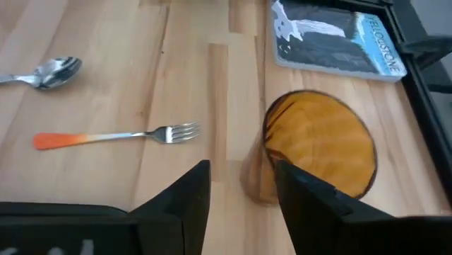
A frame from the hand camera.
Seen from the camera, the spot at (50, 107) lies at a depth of 10 inches.
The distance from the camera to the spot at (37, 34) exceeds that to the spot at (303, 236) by 8 inches.
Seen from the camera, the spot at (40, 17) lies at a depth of 12 inches.
